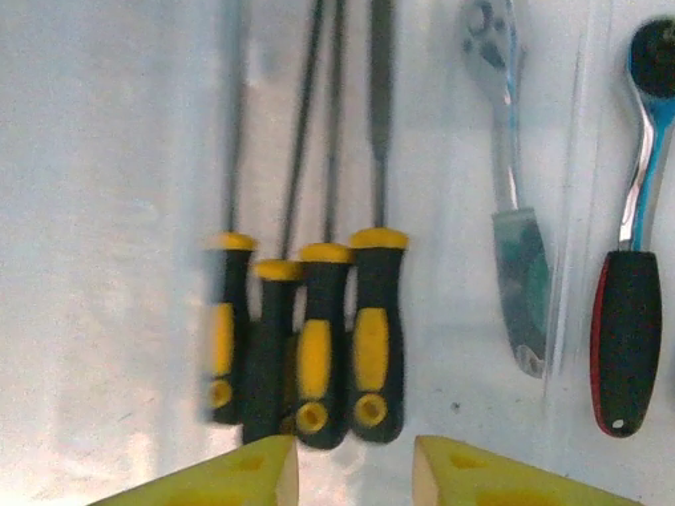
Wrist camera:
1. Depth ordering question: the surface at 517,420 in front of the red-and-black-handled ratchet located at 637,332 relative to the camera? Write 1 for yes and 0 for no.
0
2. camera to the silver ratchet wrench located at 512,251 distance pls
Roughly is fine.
Roughly 196 mm from the viewpoint.
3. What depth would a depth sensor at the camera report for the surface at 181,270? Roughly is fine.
It's roughly 274 mm from the lens.
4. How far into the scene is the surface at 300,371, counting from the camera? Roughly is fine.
The camera is 152 mm from the surface at 300,371.
